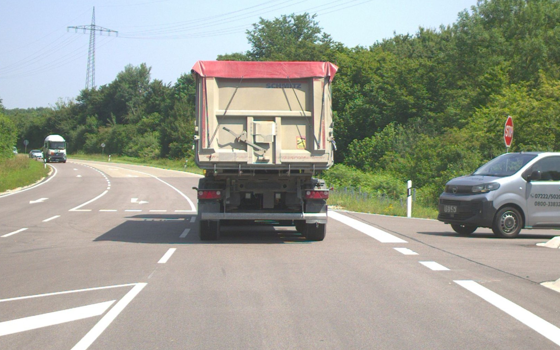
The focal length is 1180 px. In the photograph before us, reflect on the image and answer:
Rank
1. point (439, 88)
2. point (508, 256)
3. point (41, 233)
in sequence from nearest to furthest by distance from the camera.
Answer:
point (508, 256) < point (41, 233) < point (439, 88)

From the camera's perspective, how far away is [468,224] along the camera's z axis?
84.4ft

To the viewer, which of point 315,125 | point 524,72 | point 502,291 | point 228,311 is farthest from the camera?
point 524,72

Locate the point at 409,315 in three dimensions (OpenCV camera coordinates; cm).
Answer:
(128, 138, 1164)

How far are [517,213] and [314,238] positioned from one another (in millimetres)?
4341

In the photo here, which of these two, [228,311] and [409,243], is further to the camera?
[409,243]

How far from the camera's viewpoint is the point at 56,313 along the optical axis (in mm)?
11852

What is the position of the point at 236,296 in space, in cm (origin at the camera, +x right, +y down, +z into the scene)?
(-48, 135, 1321)

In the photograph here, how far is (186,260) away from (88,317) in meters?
6.70

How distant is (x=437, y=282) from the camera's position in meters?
14.9

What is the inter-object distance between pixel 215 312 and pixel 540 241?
13307mm

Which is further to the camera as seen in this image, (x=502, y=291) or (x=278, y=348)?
(x=502, y=291)

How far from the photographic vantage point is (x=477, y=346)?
9704 millimetres

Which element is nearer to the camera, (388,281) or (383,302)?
(383,302)

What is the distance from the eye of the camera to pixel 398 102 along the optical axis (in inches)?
2776

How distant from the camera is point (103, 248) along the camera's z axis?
2045cm

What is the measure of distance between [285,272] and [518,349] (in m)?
7.02

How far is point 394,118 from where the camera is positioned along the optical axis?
71447mm

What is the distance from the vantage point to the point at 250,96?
21.5 metres

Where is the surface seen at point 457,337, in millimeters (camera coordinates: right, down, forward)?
(1548, 1404, 10271)

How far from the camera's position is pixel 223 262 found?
1765 cm

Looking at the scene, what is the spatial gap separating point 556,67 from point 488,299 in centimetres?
4705

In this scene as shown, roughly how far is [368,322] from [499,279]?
4.59 meters
